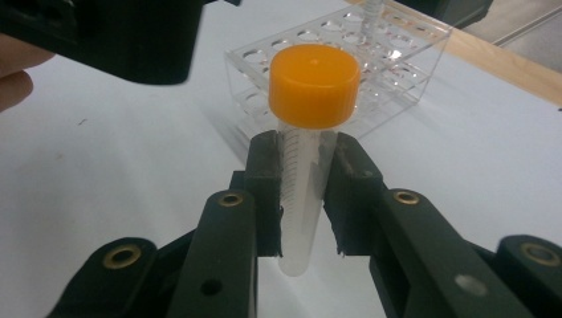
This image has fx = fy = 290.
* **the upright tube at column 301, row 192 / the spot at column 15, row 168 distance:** 10 in.
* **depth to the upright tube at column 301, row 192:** 3 in.
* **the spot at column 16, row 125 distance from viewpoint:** 10 in.
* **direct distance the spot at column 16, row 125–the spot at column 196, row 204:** 8 in.
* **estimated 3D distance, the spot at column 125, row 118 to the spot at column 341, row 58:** 10 in.
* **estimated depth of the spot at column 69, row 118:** 10 in.
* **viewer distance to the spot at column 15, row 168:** 9 in.
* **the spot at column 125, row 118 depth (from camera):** 10 in.
